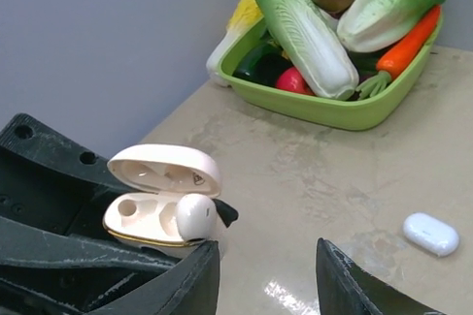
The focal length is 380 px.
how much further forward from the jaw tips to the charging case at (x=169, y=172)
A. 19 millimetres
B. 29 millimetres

B

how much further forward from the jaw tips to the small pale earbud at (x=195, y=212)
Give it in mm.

5 millimetres

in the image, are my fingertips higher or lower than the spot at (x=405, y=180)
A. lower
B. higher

A

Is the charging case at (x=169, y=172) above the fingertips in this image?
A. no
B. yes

B

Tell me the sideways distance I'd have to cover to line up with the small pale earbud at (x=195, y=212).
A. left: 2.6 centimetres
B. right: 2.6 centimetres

A

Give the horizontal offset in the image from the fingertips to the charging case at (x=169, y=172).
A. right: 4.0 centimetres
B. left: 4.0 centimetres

B

